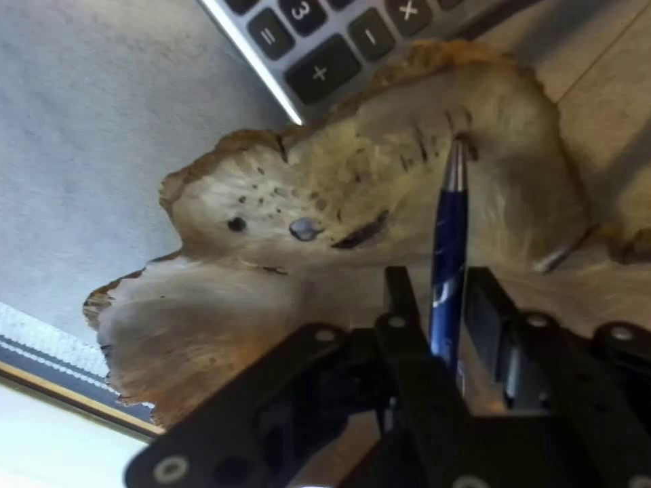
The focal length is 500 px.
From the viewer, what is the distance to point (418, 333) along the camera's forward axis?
4.78 inches

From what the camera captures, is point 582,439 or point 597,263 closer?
point 582,439

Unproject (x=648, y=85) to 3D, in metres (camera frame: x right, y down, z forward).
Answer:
(0.113, -0.056, 0.169)

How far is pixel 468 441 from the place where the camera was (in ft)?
0.25

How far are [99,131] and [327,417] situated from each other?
0.553 ft

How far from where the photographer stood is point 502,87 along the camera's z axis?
0.411 ft

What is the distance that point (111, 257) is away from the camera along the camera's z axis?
0.866 ft

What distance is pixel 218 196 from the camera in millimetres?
159

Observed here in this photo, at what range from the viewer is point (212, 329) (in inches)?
8.64

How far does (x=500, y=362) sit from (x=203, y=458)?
0.09 meters

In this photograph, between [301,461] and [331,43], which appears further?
[331,43]

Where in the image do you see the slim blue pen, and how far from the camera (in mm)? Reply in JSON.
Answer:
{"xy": [451, 224], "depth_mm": 154}

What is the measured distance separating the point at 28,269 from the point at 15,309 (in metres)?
0.04

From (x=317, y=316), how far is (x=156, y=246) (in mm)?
94

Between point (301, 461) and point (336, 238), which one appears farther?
point (336, 238)

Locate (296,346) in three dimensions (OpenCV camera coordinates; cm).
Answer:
(-0.7, 2.4, 11.5)

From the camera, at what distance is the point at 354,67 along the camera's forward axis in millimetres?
171

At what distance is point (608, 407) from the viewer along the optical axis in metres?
0.09
